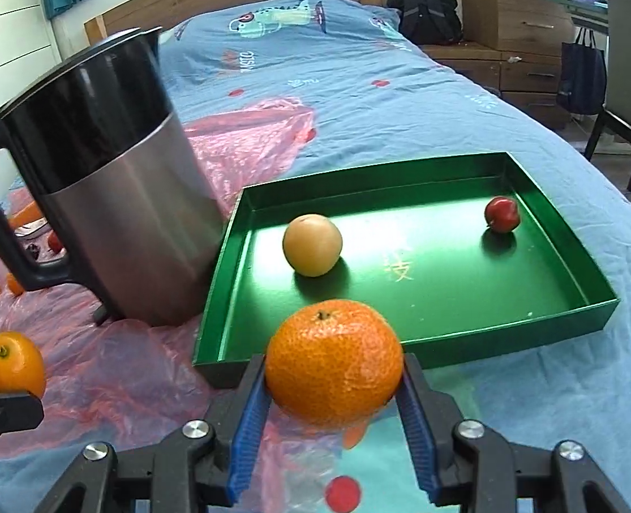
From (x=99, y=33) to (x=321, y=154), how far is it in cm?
183.5

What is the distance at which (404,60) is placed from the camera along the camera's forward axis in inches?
33.25

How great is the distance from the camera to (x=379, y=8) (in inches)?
50.73

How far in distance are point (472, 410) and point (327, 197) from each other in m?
0.261

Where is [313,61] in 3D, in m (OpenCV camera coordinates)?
(-0.013, -0.601, 0.955)

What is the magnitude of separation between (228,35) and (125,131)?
1.150m

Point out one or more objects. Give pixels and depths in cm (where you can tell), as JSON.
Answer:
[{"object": "small red fruit", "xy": [502, 214], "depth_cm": 26.8}, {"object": "mandarin", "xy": [334, 360], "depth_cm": 9.4}, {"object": "pale yellow fruit", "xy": [313, 245], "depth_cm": 27.0}, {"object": "green tray", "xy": [558, 323], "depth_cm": 18.4}, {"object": "bed", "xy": [626, 402]}, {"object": "kettle", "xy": [116, 210], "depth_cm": 21.5}]

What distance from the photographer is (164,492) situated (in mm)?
54

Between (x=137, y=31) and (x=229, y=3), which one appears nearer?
(x=137, y=31)

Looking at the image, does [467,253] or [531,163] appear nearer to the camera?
[467,253]

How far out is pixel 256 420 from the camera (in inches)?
3.59

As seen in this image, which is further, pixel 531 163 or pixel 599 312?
pixel 531 163

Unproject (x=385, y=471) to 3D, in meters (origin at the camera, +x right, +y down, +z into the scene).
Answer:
(0.038, 0.121, 0.166)

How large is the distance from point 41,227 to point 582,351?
0.758m

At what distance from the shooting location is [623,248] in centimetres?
22.6

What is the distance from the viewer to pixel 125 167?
0.670 ft

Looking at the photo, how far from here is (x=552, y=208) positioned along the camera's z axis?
253 mm

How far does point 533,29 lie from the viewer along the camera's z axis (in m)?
1.129
